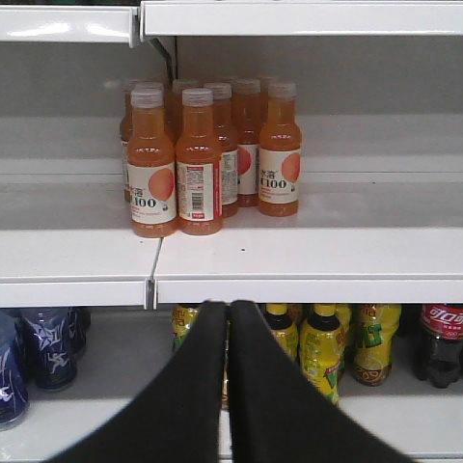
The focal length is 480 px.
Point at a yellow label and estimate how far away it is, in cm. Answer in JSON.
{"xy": [320, 346], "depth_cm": 68.6}
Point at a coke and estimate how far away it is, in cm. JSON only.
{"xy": [447, 323], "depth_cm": 75.5}
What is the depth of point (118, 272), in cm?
58.1
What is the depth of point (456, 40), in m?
0.784
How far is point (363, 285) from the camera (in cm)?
57.0
